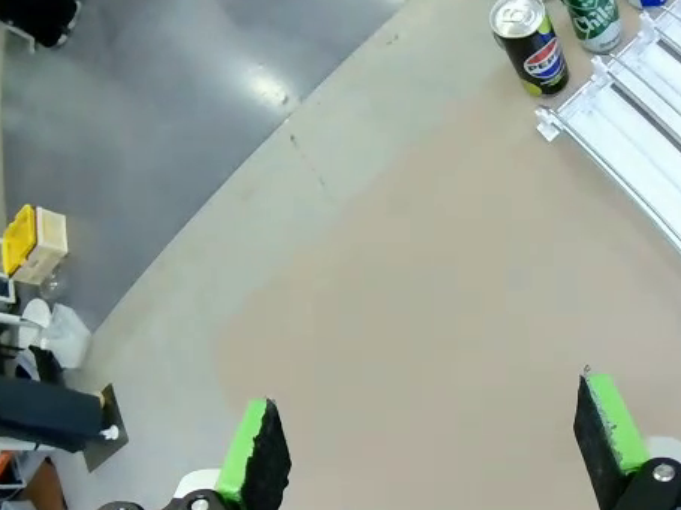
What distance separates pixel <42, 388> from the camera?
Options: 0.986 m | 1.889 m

1.889 m

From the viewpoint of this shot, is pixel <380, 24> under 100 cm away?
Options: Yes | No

No

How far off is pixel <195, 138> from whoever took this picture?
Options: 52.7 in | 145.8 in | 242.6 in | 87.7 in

87.7 in

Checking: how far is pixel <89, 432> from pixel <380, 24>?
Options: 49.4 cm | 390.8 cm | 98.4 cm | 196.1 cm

196.1 cm

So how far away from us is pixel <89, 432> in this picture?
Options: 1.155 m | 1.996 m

1.996 m

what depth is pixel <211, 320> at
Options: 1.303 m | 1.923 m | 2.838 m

1.923 m

